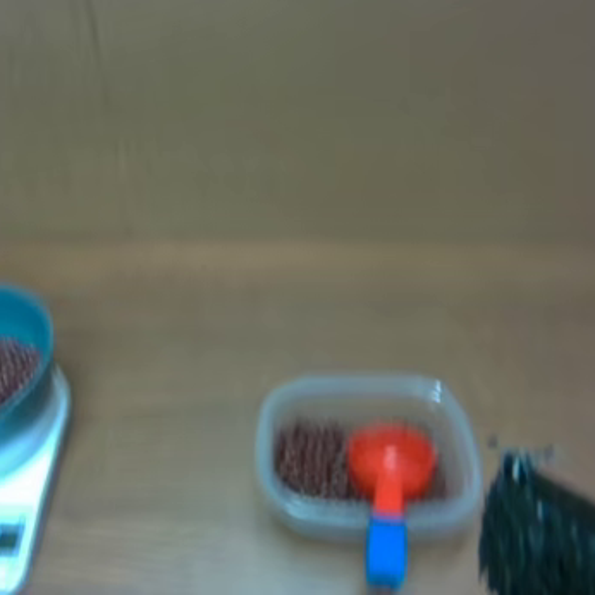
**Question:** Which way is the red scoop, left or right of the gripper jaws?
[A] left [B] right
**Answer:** [B] right

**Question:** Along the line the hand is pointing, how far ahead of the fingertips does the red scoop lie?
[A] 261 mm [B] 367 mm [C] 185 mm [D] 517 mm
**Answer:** [A] 261 mm

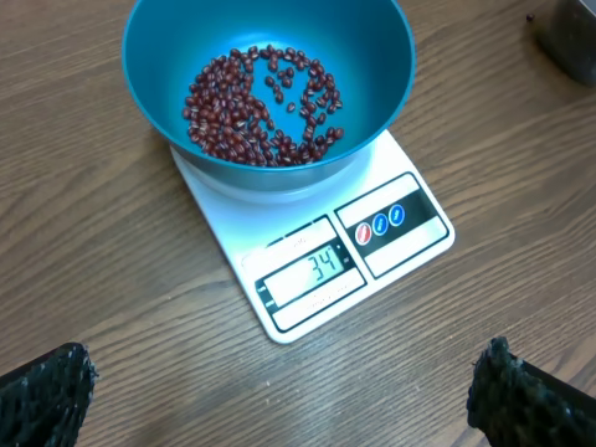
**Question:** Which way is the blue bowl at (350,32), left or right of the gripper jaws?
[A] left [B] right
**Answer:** [B] right

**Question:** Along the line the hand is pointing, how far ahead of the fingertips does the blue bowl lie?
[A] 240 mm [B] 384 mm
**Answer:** [A] 240 mm

